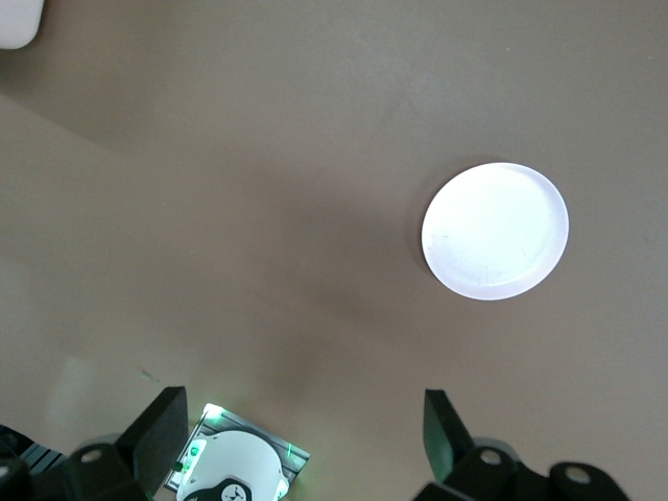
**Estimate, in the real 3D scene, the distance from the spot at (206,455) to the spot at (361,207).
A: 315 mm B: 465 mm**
B

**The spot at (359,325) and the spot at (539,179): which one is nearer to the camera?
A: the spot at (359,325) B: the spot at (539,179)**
B

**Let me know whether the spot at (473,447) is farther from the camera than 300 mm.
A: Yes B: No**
B

